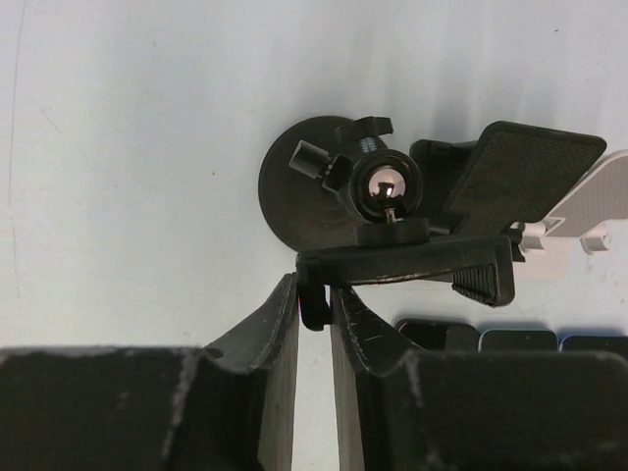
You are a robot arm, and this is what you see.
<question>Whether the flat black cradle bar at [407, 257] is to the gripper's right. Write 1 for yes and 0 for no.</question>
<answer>1</answer>
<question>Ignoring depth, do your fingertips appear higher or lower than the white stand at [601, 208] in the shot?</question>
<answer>The fingertips are lower in the shot.</answer>
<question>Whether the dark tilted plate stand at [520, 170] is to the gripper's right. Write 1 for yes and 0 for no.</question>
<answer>1</answer>
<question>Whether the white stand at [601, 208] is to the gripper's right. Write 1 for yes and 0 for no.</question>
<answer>1</answer>
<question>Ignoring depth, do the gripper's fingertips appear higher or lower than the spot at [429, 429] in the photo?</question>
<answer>In the photo, the gripper's fingertips appear higher than the spot at [429, 429].</answer>
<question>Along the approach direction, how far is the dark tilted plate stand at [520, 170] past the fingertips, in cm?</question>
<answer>It's 8.3 cm.</answer>
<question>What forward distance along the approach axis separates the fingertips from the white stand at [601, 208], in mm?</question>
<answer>The white stand at [601, 208]: 90 mm.</answer>
